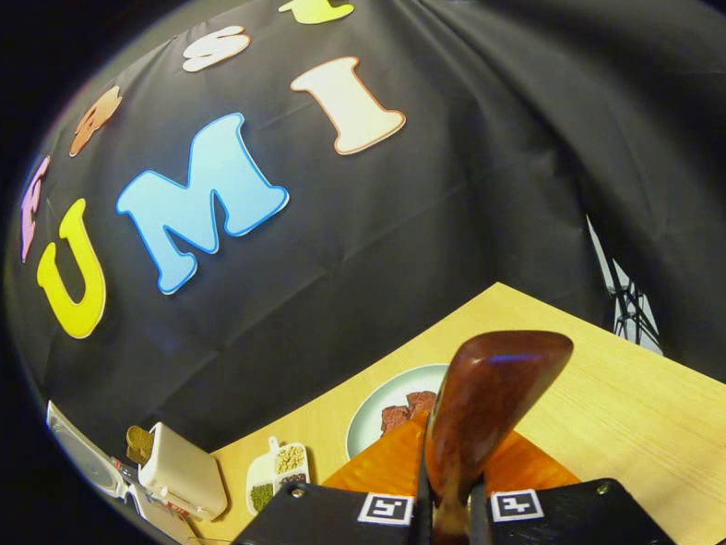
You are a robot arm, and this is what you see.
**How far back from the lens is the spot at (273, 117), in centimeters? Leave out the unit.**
56.0

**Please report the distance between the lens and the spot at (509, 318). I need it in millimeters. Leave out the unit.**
410

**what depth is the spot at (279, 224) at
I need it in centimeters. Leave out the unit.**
58.6

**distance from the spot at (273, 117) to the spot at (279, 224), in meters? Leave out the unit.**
0.279

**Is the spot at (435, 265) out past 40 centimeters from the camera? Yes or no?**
yes

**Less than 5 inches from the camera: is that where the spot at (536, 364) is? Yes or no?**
yes

